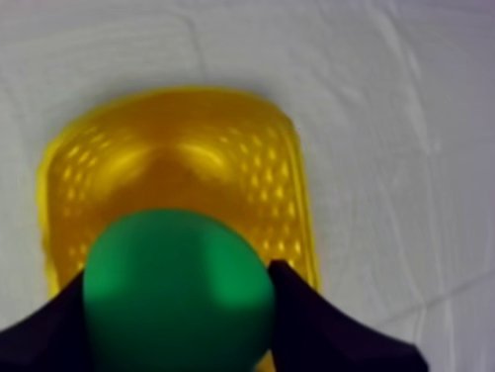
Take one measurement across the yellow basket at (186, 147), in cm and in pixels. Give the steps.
Actual span ≈ 18.0 cm
Edge pixels: (38, 193), (305, 186)
Apparent span = sqrt((305 - 38)^2 + (193 - 186)^2) = 267 px
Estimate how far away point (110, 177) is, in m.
0.34
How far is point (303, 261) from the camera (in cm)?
27.0
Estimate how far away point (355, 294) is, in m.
0.36
